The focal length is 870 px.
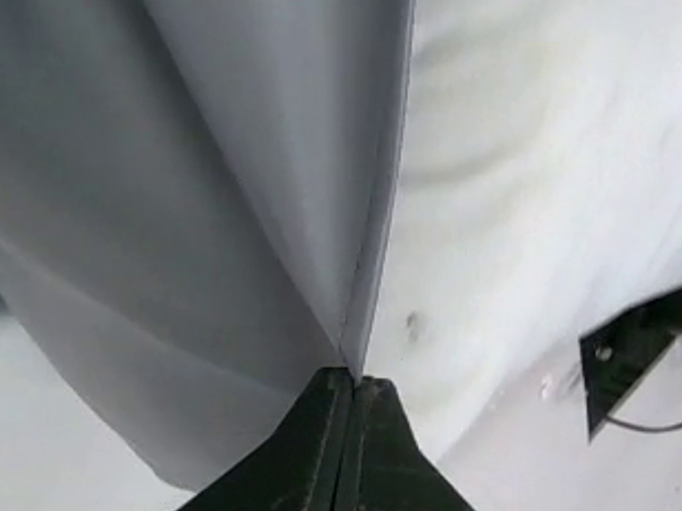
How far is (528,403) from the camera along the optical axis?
1.875ft

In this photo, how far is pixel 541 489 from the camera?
0.611 metres

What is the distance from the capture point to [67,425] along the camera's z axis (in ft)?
1.137

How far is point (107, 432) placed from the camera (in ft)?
1.179

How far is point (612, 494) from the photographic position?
69.7cm

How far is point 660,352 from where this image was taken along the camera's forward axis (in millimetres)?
689

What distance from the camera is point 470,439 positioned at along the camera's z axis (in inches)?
21.07

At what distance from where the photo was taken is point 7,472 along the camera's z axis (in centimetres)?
33.3

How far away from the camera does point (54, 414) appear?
341mm
